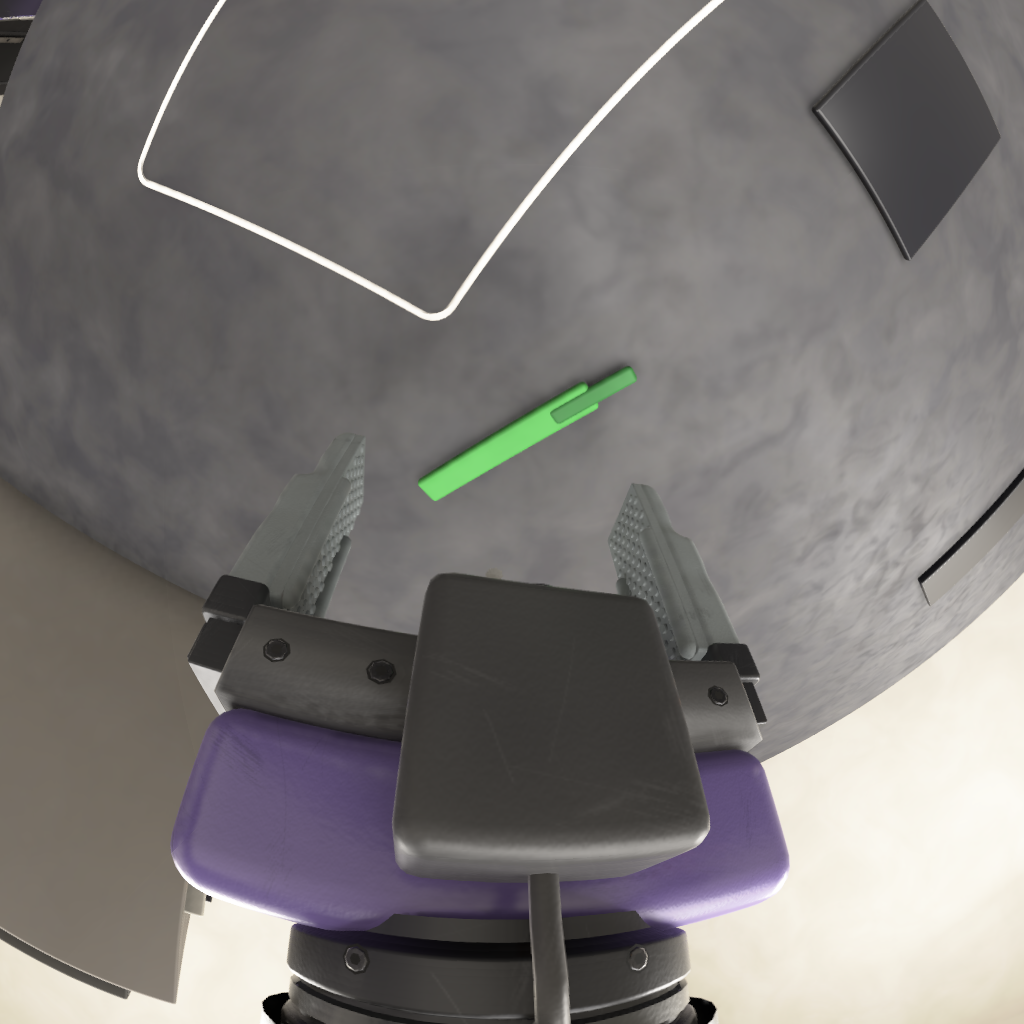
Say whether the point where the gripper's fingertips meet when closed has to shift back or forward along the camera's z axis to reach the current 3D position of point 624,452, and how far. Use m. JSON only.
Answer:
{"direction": "forward", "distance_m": 0.045}

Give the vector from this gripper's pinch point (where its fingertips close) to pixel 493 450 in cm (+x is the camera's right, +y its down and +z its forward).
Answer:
(-0.2, -2.0, 3.6)

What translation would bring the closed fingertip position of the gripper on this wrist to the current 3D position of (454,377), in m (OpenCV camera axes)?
(-0.018, -0.048, 0.017)

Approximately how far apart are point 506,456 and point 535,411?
0.082ft

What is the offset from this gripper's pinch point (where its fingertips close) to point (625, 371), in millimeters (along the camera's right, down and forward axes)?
(52, -50, 13)

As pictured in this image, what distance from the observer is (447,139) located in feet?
0.373

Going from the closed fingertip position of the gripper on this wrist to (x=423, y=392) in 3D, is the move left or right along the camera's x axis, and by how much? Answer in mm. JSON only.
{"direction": "left", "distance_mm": 31}

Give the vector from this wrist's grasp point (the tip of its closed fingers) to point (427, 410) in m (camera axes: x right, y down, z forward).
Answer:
(-0.030, -0.036, 0.027)

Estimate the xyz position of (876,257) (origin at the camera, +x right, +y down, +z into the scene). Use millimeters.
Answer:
(171, -119, 133)

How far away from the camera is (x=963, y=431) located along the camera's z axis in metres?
0.194

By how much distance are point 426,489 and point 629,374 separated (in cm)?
10.5

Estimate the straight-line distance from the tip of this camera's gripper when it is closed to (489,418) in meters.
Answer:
0.045

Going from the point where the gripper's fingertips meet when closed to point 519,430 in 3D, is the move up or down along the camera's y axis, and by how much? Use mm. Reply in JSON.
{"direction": "up", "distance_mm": 27}

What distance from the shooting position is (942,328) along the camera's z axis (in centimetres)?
15.0

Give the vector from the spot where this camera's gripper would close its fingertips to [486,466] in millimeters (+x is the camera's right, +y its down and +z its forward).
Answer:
(-5, -13, 41)

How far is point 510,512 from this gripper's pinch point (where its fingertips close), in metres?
0.066

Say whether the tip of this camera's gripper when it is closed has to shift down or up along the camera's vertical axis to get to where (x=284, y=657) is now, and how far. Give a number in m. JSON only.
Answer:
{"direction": "down", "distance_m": 0.031}

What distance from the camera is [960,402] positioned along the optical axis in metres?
0.180

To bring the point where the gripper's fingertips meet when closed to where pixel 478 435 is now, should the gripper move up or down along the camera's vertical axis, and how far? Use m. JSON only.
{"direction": "up", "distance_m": 0.026}
